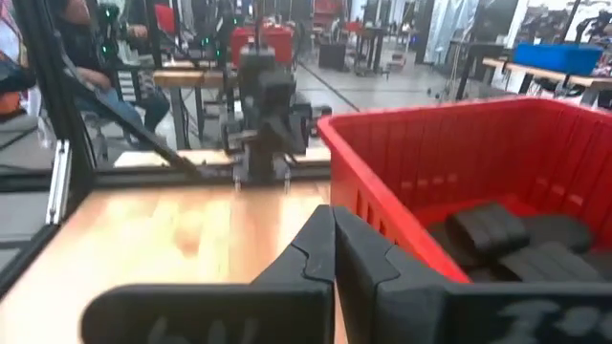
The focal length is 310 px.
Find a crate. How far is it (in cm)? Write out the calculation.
Pixel: (570, 58)
Opposite edges: (556, 71), (558, 45)
Size in pixels = sqrt((558 - 556)^2 + (71 - 45)^2) = 26 px
Real size ≈ 27.2 cm
Distance from the camera = focal length * real size / size in pixels = 310 * 27.2 / 26 = 324.3 cm
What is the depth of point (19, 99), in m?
3.179
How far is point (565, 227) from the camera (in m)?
0.498
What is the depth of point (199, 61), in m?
2.116
